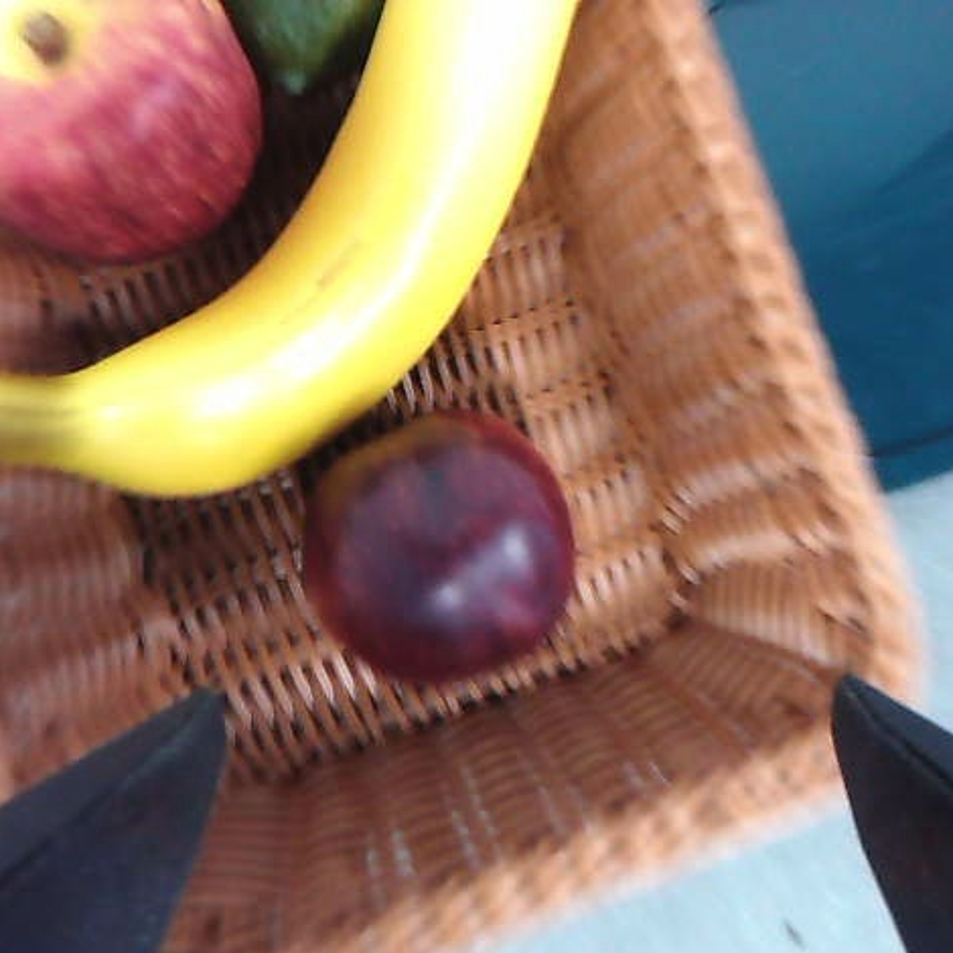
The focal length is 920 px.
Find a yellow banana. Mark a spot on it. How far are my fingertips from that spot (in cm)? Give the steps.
Where the fingertips would meet: pixel (539, 709), depth ≈ 12.3 cm
Yellow banana: pixel (217, 400), depth ≈ 19.1 cm
Ahead = object depth − fingertip depth = 19.1 − 12.3 = 6.8 cm
Right of the fingertips ≈ -6.6 cm
Down from the fingertips ≈ -4.8 cm
Distance = √(ahead² + right² + down²) = √(6.8² + (-6.6)² + (-4.8)²) = 10.6 cm
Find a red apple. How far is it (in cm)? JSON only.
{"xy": [96, 120], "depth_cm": 17.8}
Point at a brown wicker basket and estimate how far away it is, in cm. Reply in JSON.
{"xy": [398, 822], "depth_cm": 20.4}
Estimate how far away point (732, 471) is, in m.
0.22
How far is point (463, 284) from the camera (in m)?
0.21
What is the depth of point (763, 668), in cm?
21.6
